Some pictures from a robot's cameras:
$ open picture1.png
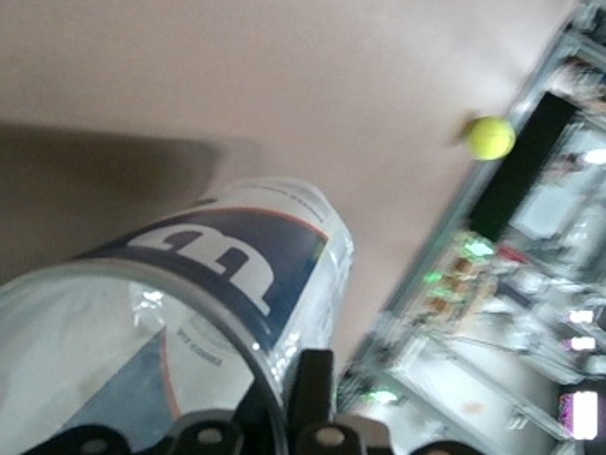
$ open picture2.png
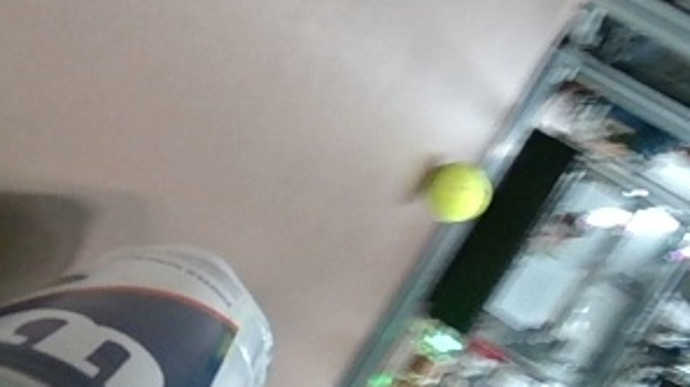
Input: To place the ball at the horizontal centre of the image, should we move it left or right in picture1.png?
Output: left
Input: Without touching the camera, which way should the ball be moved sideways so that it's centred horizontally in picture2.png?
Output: left
